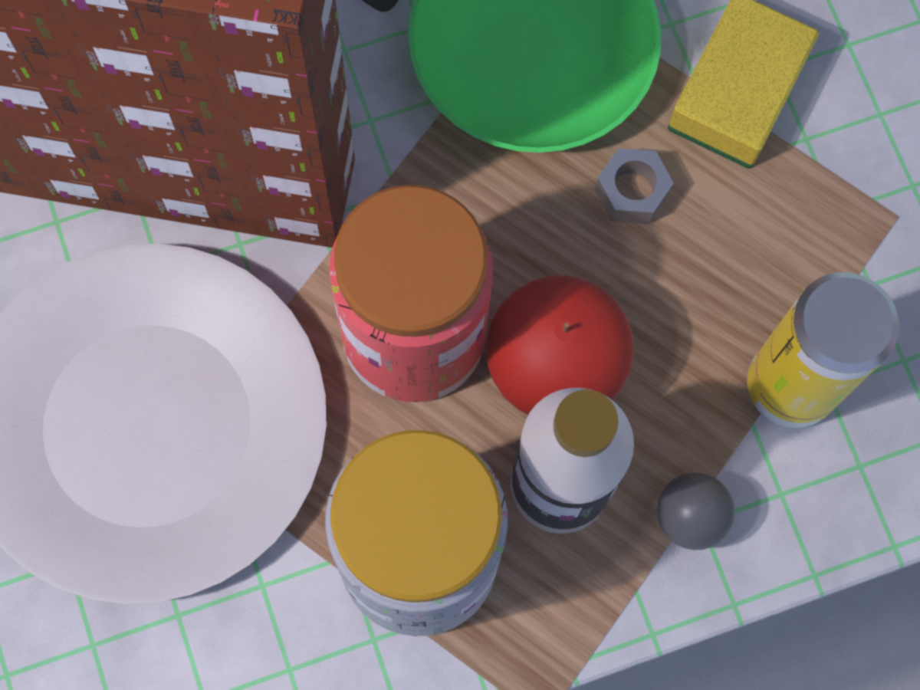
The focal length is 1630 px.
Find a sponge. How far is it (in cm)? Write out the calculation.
Position in the image: (742, 80)
Endpoints: (707, 149), (776, 11)
Size in pixels = sqrt((776 - 707)^2 + (149 - 11)^2) = 154 px
Real size ≈ 9.1 cm
Distance from the camera = focal length * real size / size in pixels = 1630 * 9.1 / 154 = 96.3 cm
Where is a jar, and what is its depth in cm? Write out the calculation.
Position in the image: (412, 291)
Endpoints: (333, 293), (490, 293)
Size in pixels = 490 - 333 = 157 px
Real size ≈ 7.9 cm
Distance from the camera = focal length * real size / size in pixels = 1630 * 7.9 / 157 = 82.0 cm
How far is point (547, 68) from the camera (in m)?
0.989
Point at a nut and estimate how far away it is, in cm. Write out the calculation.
Position in the image: (642, 167)
Endpoints: (611, 218), (656, 152)
Size in pixels = sqrt((656 - 611)^2 + (218 - 152)^2) = 80 px
Real size ≈ 4.8 cm
Distance from the camera = focal length * real size / size in pixels = 1630 * 4.8 / 80 = 97.8 cm
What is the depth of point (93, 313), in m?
0.938
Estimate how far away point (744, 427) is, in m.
0.936
